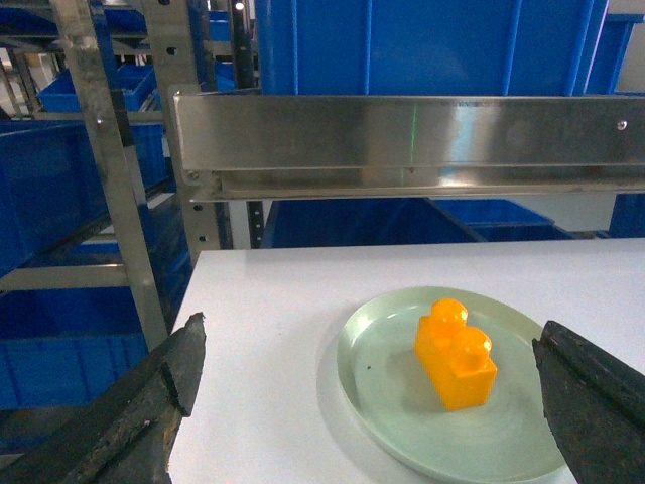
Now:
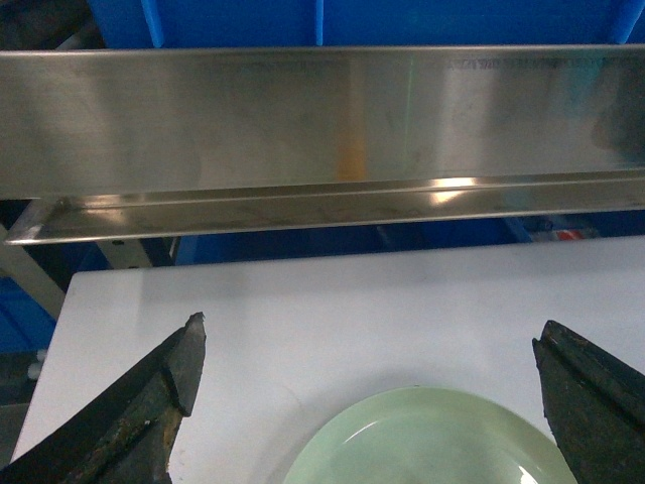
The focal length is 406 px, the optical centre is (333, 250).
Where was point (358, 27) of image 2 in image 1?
[384, 86]
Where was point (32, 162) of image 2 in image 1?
[221, 150]
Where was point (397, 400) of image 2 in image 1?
[417, 297]
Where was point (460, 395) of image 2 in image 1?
[457, 293]
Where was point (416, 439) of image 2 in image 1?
hidden
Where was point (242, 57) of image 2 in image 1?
[332, 96]
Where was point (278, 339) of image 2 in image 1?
[337, 278]
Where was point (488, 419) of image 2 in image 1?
[477, 306]
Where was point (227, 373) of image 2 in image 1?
[305, 292]
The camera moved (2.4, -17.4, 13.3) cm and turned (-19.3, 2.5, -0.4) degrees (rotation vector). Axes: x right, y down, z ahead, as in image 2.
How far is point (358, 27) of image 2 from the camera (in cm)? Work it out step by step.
Same point in image 1: (384, 86)
Lens distortion: small
With the camera's turn undone = (384, 86) rotated by (19.3, -2.5, 0.4) degrees = (378, -105)
Disparity in y = -105 − 27 = -132 px
Pixels from centre = -105 − 250 = -355 px
Depth = (focal length × move down − pixels from centre × move ahead) ÷ disparity = (406 × (-17.4) − (-355) × 13.3) ÷ (-132) = (-7064.4 − (-4721.5)) ÷ (-132) = -2342.9 ÷ (-132) = 17.7 cm
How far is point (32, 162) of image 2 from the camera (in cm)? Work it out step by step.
Same point in image 1: (221, 150)
Lens distortion: small
With the camera's turn undone = (221, 150) rotated by (19.3, -2.5, 0.4) degrees = (183, -19)
Disparity in y = -19 − 162 = -181 px
Pixels from centre = -19 − 250 = -269 px
Depth = (focal length × move down − pixels from centre × move ahead) ÷ disparity = (406 × (-17.4) − (-269) × 13.3) ÷ (-181) = (-7064.4 − (-3577.7)) ÷ (-181) = -3486.7 ÷ (-181) = 19.3 cm
